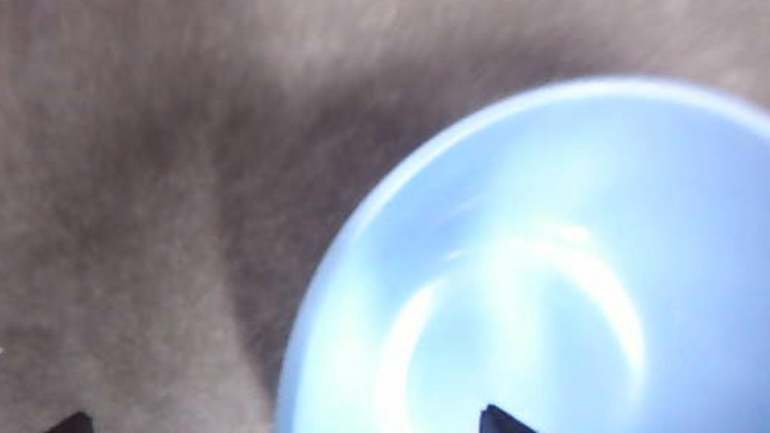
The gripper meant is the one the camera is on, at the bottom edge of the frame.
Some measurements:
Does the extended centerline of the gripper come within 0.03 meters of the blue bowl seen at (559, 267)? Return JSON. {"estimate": false}
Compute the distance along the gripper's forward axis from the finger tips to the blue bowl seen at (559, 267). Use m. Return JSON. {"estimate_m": 0.059}
